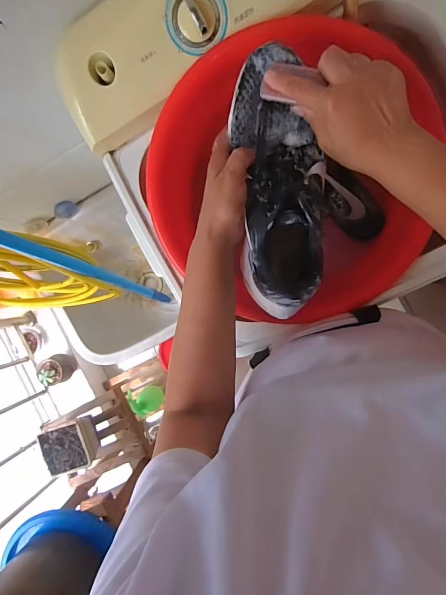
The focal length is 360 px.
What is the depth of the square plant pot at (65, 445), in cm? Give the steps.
Edges: (42, 455), (98, 437)
True span parallel to the image plane ≈ 15.3 cm
Apparent span = sqrt((98 - 42)^2 + (455 - 437)^2) = 59 px
Distance from the camera = focal length * true span / apparent span = 360 * 15.3 / 59 = 93.4 cm
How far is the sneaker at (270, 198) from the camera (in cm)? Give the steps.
Edges: (267, 43), (294, 313)
True span parallel to the image plane ≈ 30.4 cm
Apparent span = sqrt((294 - 267)^2 + (313 - 43)^2) = 271 px
Distance from the camera = focal length * true span / apparent span = 360 * 30.4 / 271 = 40.4 cm
